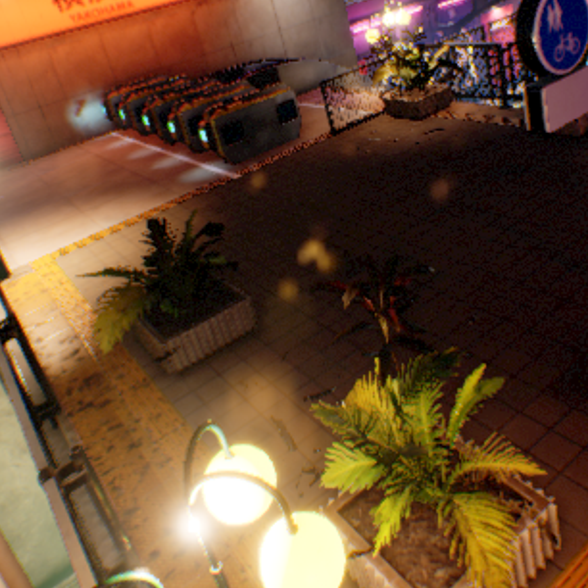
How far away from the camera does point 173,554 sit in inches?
192

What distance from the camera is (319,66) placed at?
16.7 m

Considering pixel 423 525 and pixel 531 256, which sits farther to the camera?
pixel 531 256

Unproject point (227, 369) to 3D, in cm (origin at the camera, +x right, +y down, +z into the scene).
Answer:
(-65, 71, 661)

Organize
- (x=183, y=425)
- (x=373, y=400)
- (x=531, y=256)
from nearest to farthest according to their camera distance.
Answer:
1. (x=373, y=400)
2. (x=183, y=425)
3. (x=531, y=256)

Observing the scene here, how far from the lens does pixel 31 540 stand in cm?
1267

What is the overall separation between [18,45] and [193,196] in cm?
900

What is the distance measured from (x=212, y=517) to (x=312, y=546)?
310 cm

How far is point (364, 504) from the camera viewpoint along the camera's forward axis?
4.24 m

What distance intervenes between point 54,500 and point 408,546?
2.08 meters

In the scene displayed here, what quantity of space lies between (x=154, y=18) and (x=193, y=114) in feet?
22.1

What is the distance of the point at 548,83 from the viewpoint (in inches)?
139

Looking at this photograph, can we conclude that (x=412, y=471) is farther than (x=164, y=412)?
No

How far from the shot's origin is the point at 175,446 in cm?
582

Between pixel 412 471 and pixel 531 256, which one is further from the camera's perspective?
pixel 531 256

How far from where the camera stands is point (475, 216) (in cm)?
798

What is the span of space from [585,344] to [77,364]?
5.44 m

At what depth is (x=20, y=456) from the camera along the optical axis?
1199cm

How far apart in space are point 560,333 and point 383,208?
12.6 ft

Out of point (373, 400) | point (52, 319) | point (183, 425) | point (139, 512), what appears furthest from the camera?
point (52, 319)

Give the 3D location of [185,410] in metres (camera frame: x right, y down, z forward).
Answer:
(-1.01, 1.03, 6.25)

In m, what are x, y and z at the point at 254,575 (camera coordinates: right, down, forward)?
(-0.24, 1.81, 4.54)

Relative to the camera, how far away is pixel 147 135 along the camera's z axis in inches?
662
